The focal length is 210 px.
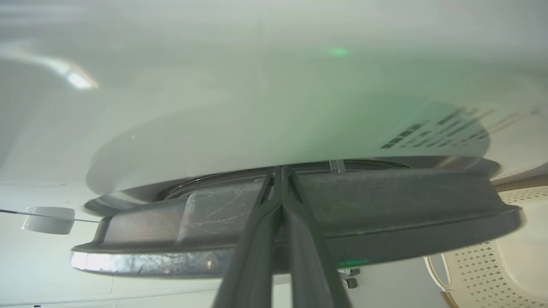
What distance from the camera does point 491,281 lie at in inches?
13.82

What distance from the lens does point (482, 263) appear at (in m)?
0.361

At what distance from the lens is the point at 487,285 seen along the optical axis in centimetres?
35.0

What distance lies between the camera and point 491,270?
357 millimetres

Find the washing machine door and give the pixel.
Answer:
(407,201)
